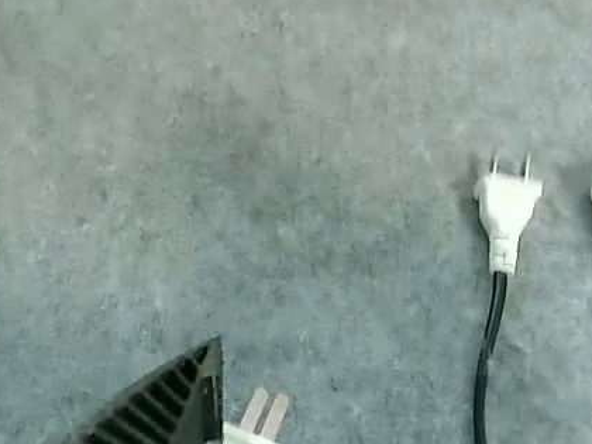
**Question:** What's the camera depth reading for pixel (147, 333)?
**Answer:** The estimated depth of pixel (147, 333) from the camera is 235 mm.

**Question:** How much distance separates the camera from pixel (68, 316)?
**Answer:** The scene depth at pixel (68, 316) is 238 mm.

**Question:** Pixel (247, 433) vs pixel (58, 154), which is nearer the lens?
**Answer:** Between pixel (58, 154) and pixel (247, 433), the nearer to the camera turns out to be pixel (247, 433).

**Question:** How far away does pixel (329, 292) sit from the point where this was shot?
**Answer:** The camera sees pixel (329, 292) at a depth of 245 mm.

**Question:** Does pixel (143, 274) fall at a range of less than 400 mm from the camera?
**Answer:** Yes

**Question:** Estimate the distance from the camera to pixel (556, 213).
**Answer:** The camera is separated from pixel (556, 213) by 264 mm.

